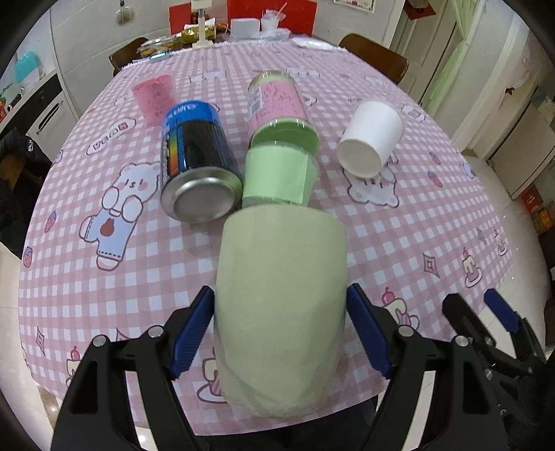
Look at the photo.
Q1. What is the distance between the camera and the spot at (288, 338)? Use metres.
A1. Roughly 0.082 m

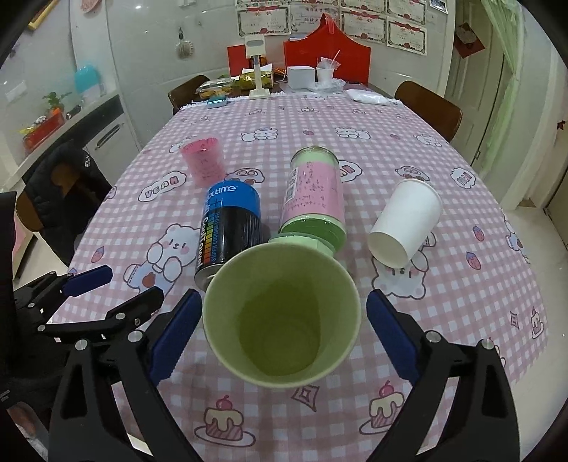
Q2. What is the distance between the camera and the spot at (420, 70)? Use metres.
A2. Roughly 0.895 m

